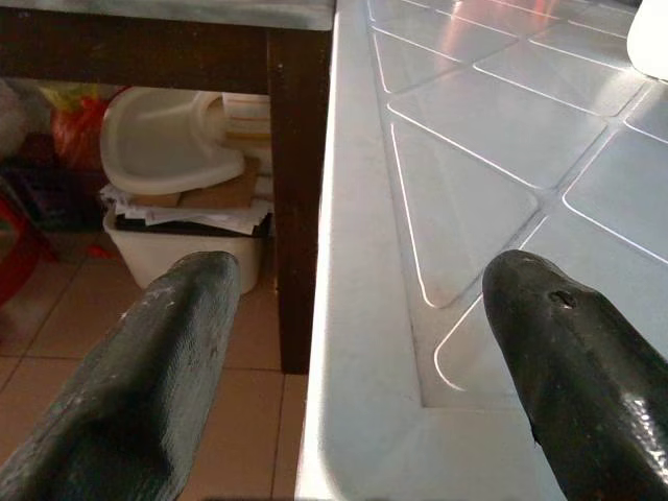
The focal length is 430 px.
Along the viewing direction, how far away is the white tub located at 177,240 in cm? Return JSON.
=> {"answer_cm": 84.0}
What is the distance between the camera and the surface at 198,55 in cm? Return JSON.
=> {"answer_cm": 42.6}
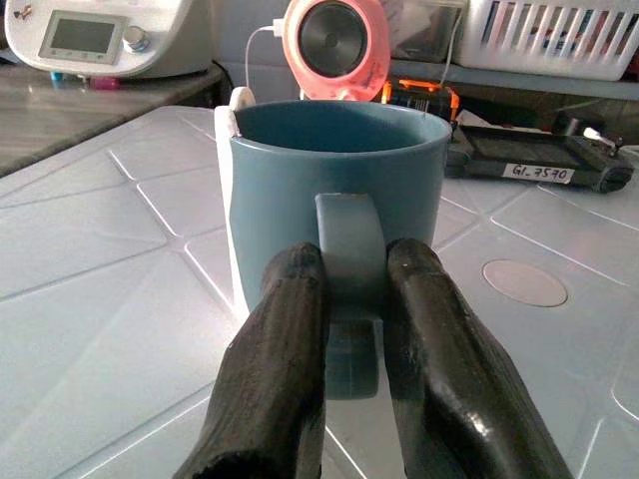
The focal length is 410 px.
Along the viewing direction, how far away is the white basket located at 558,35 in cm? Return JSON.
=> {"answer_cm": 48.8}
What is the distance between the camera and the blue mug located at 333,211 in cm? Return JSON.
=> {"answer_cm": 9.9}
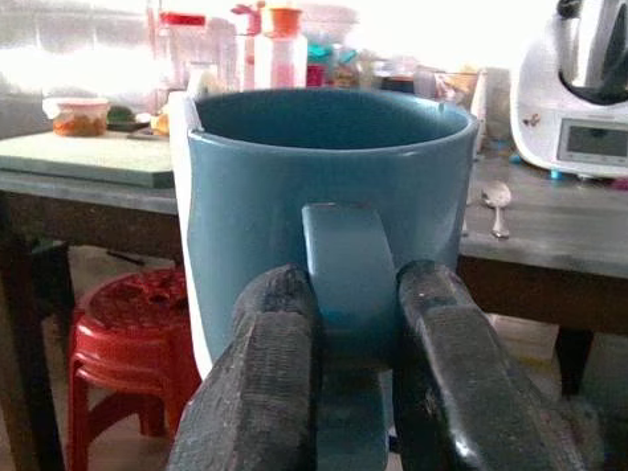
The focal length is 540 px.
Along the viewing direction, how far away is the surface at 282,208 in cm? Return JSON.
=> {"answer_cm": 10.5}
What is the distance between the camera and the surface at 98,126 in cm? Return JSON.
=> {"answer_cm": 92.4}
